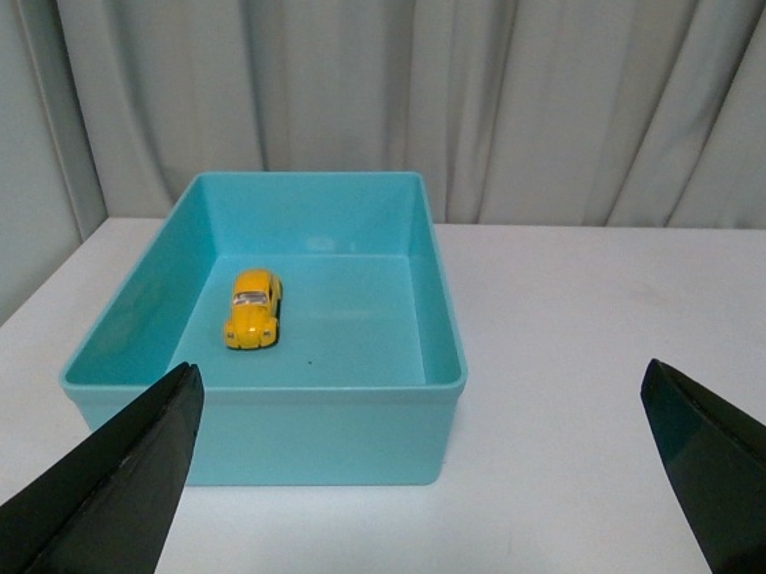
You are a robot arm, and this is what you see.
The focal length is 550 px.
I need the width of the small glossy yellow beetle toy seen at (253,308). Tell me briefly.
The breadth of the small glossy yellow beetle toy seen at (253,308) is about 4.3 cm.
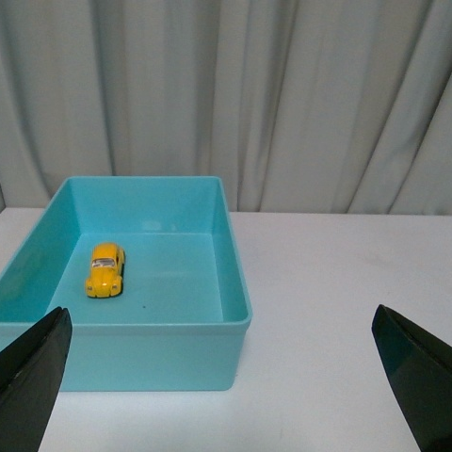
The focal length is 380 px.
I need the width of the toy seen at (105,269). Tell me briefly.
The breadth of the toy seen at (105,269) is about 4.2 cm.
